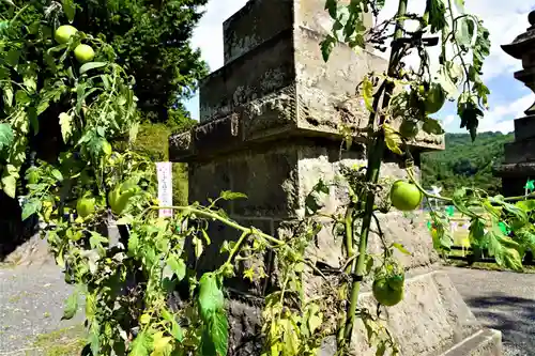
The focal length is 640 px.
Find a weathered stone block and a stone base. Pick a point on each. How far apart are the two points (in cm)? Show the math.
Weathered stone block: at (248, 78), depth ≈ 404.6 cm
Stone base: at (406, 322), depth ≈ 385.0 cm
Gap across the image ≈ 177.7 cm
Depth gap = 404.6 − 385.0 = 19.6 cm
Straight-line distance = √(gap across the image² + depth gap²) = √(177.7² + 19.6²) = 178.8 cm
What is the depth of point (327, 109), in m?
3.695
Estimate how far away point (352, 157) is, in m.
3.941
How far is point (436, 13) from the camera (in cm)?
297.7
